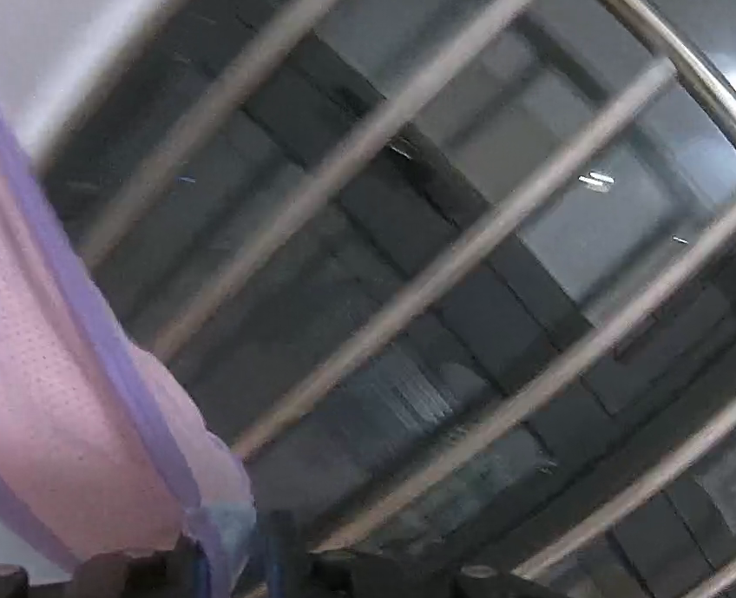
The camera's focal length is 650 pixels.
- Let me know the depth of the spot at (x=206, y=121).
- 606 millimeters
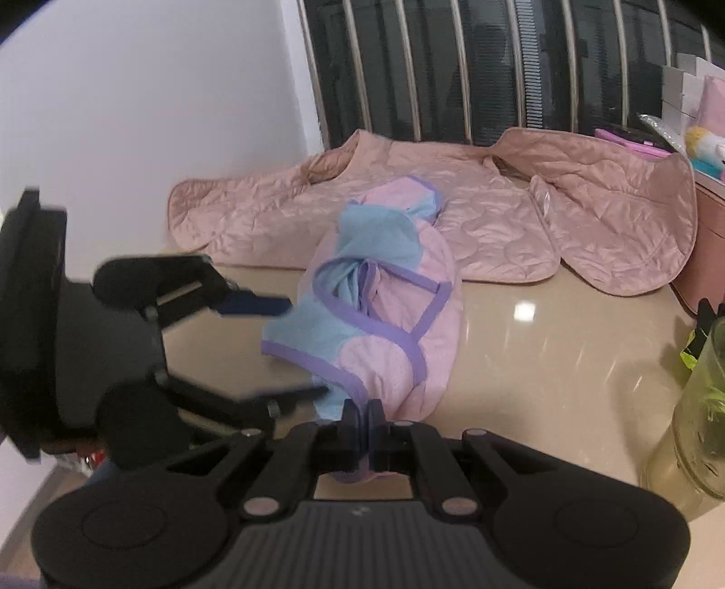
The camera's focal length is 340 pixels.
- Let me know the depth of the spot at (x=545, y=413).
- 204 millimeters
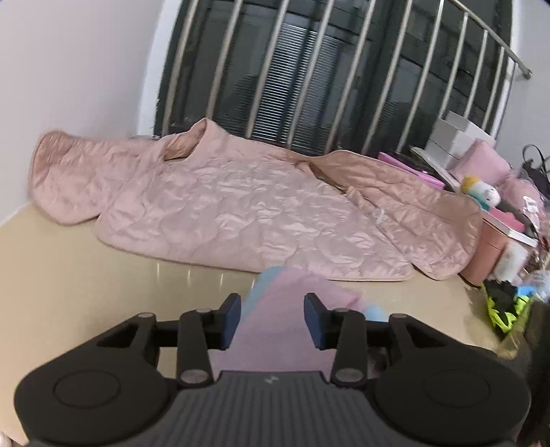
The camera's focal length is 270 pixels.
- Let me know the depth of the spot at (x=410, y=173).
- 637 millimeters
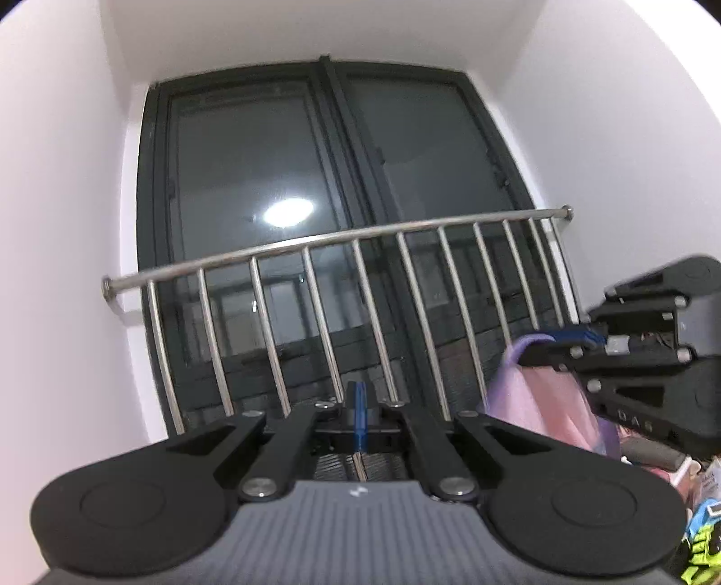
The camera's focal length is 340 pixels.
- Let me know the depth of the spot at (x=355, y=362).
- 903 millimeters
